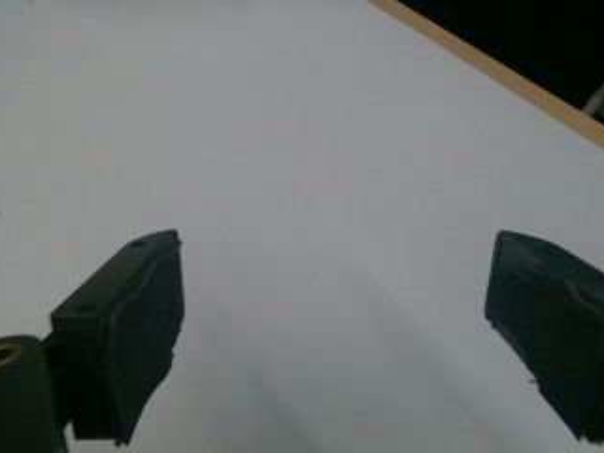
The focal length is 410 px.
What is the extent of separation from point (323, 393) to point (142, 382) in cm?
8.8

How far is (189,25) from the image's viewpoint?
0.994ft

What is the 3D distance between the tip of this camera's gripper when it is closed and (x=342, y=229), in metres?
0.091

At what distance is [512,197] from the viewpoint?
0.252 metres

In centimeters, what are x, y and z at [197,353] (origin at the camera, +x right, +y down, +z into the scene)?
(-3.7, 4.5, 14.6)

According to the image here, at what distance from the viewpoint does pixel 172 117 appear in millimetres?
229

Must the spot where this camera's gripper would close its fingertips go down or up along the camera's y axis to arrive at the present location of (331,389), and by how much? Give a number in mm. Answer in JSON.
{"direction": "down", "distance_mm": 53}

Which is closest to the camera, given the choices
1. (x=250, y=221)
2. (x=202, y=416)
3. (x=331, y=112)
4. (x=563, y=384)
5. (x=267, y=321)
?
(x=563, y=384)

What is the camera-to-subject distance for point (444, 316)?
0.598 feet

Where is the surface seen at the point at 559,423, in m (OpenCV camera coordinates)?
(0.101, 0.078, 0.161)

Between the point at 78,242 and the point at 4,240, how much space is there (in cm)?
2.6

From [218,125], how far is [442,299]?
0.151 m

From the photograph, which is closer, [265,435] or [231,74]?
[265,435]

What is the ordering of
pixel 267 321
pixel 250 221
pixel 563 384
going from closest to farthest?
pixel 563 384, pixel 267 321, pixel 250 221

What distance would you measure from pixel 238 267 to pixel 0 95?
6.26 inches

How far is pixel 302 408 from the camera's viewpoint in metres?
0.142

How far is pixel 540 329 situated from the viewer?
0.079m

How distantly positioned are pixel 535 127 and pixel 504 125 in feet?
0.100

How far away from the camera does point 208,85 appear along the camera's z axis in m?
0.256

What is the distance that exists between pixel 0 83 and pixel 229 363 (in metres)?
0.196

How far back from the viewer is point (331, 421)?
0.142 metres

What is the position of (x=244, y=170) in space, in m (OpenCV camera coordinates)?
(-0.030, -0.029, 0.214)

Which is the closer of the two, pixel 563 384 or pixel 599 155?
pixel 563 384

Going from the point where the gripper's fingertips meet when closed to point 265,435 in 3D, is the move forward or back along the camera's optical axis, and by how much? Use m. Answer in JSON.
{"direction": "forward", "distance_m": 0.021}

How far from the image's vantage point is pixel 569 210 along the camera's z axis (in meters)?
0.256

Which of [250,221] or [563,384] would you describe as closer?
[563,384]

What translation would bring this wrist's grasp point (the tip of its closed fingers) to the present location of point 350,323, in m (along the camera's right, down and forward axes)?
(0.012, 0.034, 0.057)
